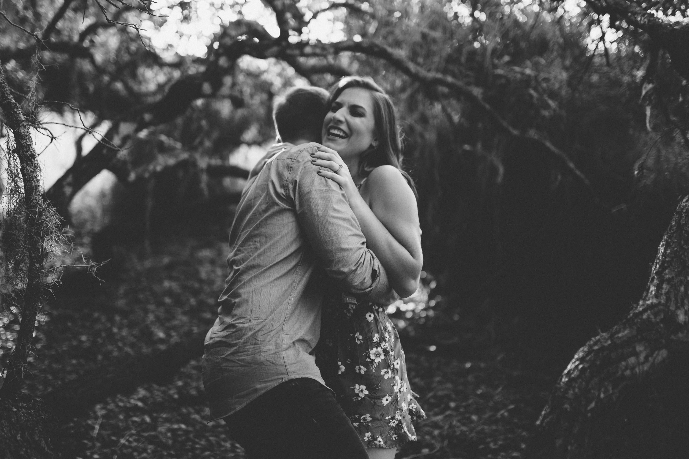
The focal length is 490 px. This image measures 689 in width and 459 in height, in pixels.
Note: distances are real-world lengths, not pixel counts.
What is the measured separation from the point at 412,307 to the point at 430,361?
1395 mm

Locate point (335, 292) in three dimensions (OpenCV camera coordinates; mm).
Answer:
(-30, 219, 1697)

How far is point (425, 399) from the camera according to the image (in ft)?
11.7

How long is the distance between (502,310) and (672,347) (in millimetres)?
3501

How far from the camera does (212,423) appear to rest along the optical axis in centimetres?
317

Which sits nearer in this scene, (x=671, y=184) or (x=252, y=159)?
(x=671, y=184)

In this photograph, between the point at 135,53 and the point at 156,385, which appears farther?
the point at 135,53

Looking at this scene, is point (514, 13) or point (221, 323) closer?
point (221, 323)

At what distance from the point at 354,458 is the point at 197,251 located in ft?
21.0

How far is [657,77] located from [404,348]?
9.65 ft

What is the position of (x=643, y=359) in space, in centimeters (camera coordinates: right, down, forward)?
(91, 39, 147)

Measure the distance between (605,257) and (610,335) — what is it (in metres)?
2.44

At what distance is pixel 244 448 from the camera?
1287 millimetres

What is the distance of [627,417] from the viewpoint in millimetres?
2609

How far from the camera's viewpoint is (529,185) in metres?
4.41

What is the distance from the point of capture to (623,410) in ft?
8.70

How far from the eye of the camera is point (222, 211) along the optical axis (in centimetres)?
881

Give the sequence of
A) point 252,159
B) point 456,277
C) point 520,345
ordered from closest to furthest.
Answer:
point 520,345, point 456,277, point 252,159

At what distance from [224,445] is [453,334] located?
2.62 meters

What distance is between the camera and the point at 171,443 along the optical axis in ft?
9.38

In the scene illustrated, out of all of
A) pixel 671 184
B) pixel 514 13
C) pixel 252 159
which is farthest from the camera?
pixel 252 159

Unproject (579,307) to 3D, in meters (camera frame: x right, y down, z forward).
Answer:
(1.90, 0.63, 3.94)

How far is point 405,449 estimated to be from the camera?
2.94m
